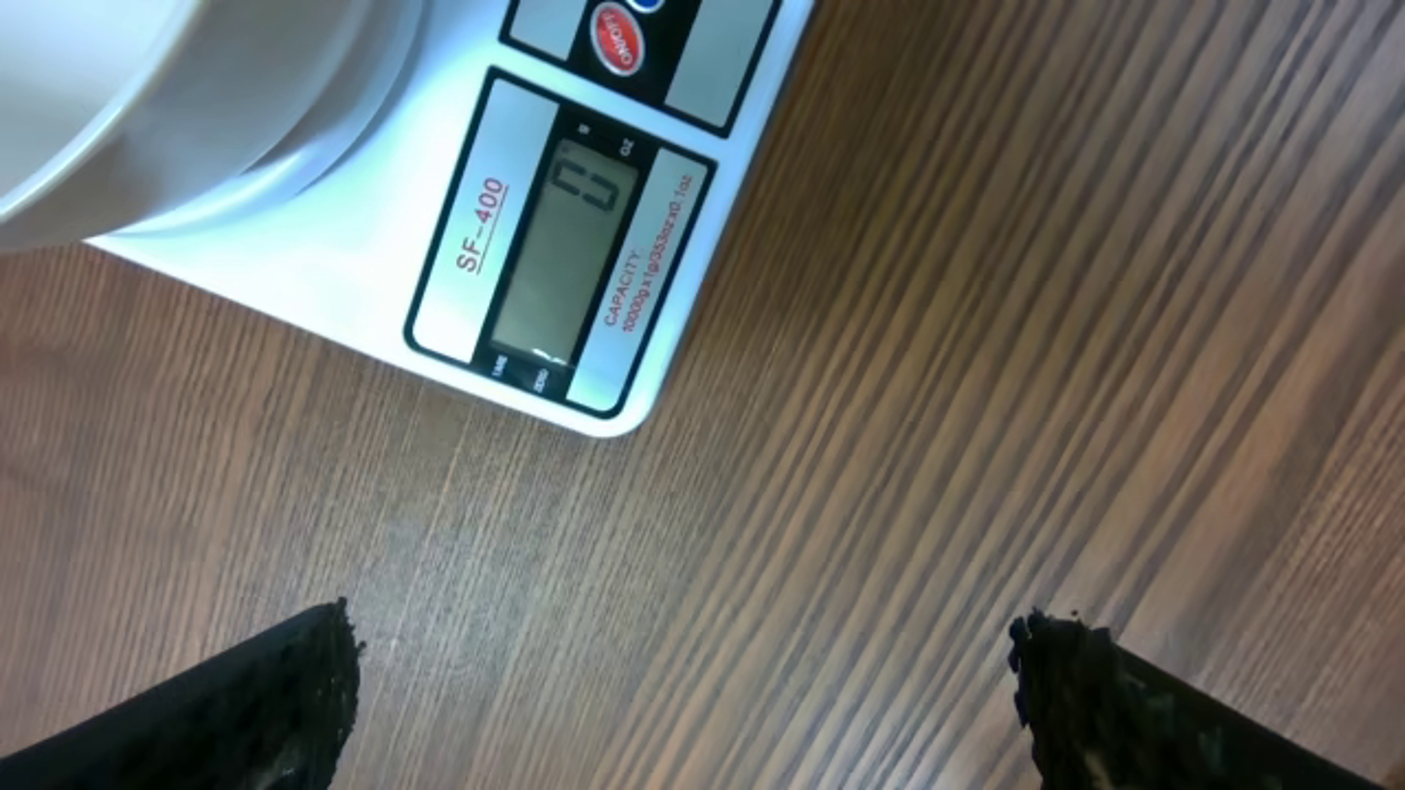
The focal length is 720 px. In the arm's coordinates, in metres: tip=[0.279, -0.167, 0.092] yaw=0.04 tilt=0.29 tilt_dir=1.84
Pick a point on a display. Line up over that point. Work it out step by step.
Display: pixel (587, 187)
Going straight down, the gripper lands at: (723, 455)
Error right in the image ≈ -0.032 m
Error up in the image ≈ 0.068 m
Image right, in the arm's axes = (cos(yaw), sin(yaw)) = (cos(0.04), sin(0.04)) = (0.999, 0.040)
Image up, in the arm's axes = (-sin(yaw), cos(yaw)) = (-0.040, 0.999)
Move = error right × image right + error up × image up = -0.032 × (0.999, 0.040) + 0.068 × (-0.040, 0.999) = (-0.035, 0.067) m
Target = tip + move = (0.279, -0.167) + (-0.035, 0.067) = (0.244, -0.100) m
Length of the move = √((-0.035)² + 0.067²) = 0.076 m
Lined up already (within 0.02 m)? 0.076 ≥ 0.02, so no
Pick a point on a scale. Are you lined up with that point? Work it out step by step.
Scale: pixel (490, 253)
Going straight down, the gripper lands at: (723, 455)
Error right in the image ≈ -0.055 m
Error up in the image ≈ 0.053 m
Image right, in the arm's axes = (cos(yaw), sin(yaw)) = (cos(0.04), sin(0.04)) = (0.999, 0.040)
Image up, in the arm's axes = (-sin(yaw), cos(yaw)) = (-0.040, 0.999)
Move = error right × image right + error up × image up = -0.055 × (0.999, 0.040) + 0.053 × (-0.040, 0.999) = (-0.057, 0.051) m
Target = tip + move = (0.279, -0.167) + (-0.057, 0.051) = (0.222, -0.116) m
Length of the move = √((-0.057)² + 0.051²) = 0.076 m
Lined up (within 0.02 m)? 0.076 ≥ 0.02, so no
